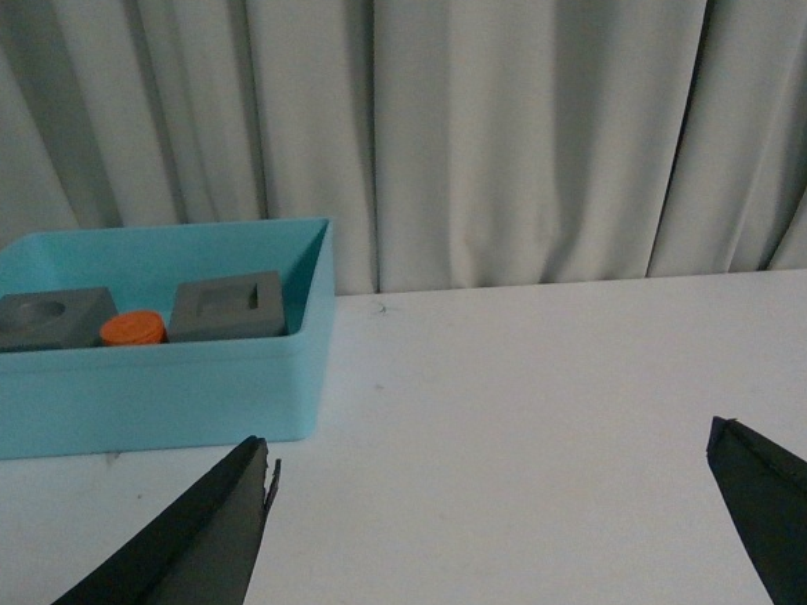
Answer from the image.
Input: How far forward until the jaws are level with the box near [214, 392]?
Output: 240 mm
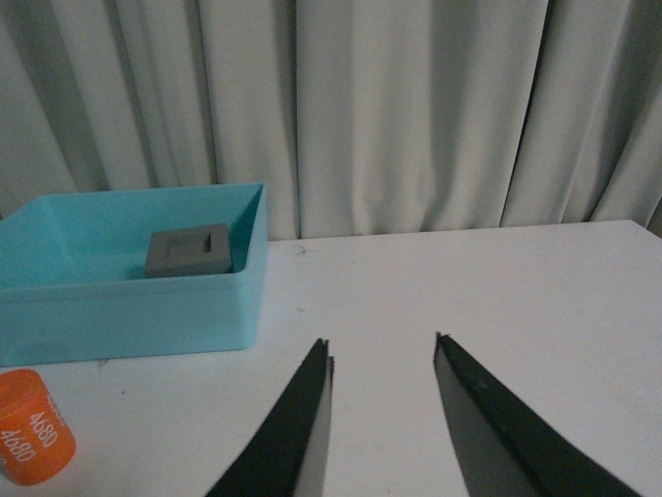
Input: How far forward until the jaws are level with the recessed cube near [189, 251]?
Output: 328 mm
